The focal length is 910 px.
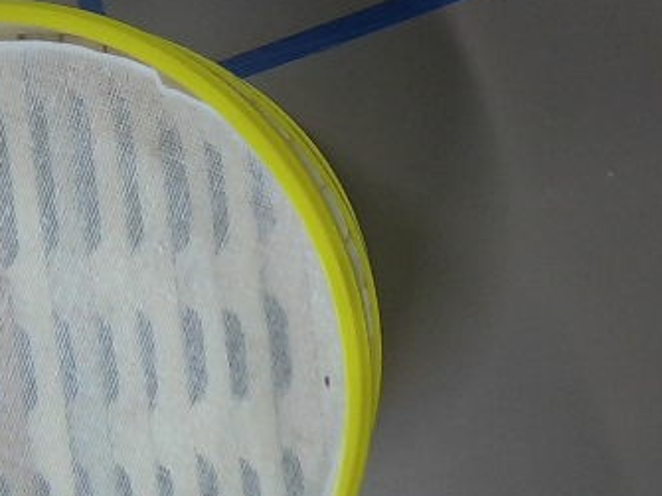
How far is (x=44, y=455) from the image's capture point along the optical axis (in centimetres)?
29.6

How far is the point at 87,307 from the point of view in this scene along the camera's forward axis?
0.29 meters

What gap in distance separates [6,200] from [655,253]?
23.6 cm

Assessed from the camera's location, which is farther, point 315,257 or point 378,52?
point 378,52

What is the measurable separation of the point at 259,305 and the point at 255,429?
0.04 metres

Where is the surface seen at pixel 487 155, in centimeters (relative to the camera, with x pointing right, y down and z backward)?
(6.0, -3.6, -35.8)

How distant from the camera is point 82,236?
28.6 cm

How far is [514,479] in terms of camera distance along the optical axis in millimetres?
366

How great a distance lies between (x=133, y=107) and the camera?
0.27 metres

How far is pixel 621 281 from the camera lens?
35.6 cm

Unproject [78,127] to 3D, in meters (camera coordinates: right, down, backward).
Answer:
(-0.078, -0.037, -0.277)

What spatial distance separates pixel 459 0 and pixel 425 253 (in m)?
0.10

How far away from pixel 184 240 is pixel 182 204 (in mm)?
11

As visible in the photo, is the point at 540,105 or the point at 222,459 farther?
the point at 540,105

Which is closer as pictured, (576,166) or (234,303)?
(234,303)

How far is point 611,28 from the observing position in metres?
0.35

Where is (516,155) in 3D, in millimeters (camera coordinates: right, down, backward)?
(71, -36, -357)

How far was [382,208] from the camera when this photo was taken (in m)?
0.36

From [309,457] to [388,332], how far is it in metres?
0.09

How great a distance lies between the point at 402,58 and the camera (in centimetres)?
35.9

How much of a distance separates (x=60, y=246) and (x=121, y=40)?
0.07 meters
